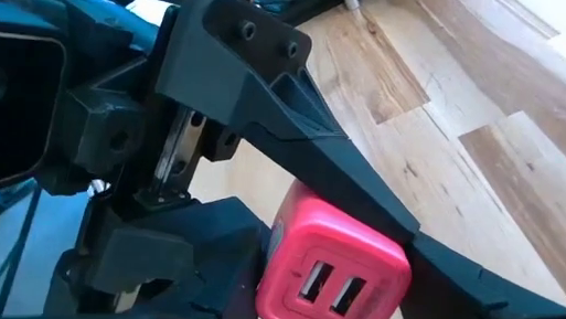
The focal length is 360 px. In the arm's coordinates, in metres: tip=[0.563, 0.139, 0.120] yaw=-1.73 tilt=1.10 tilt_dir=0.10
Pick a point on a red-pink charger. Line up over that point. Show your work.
Red-pink charger: pixel (335, 282)
Spot straight below the gripper: (331, 236)
Offset right in the image ~ 0.007 m
Offset up in the image ~ -0.022 m
Image right, in the arm's axes = (cos(yaw), sin(yaw)) = (cos(-1.73), sin(-1.73)) = (-0.159, -0.987)
Image up, in the arm's axes = (-sin(yaw), cos(yaw)) = (0.987, -0.159)
Move = offset right * image right + offset up * image up = 0.007 * (-0.159, -0.987) + (-0.022) * (0.987, -0.159) = (-0.023, -0.003) m
New position = tip + move = (0.563, 0.139) + (-0.023, -0.003) = (0.540, 0.136) m
Distance to move = sqrt((-0.023)**2 + (-0.003)**2) = 0.023 m
Already lined up (within 0.02 m)? 0.023 >= 0.02, so no
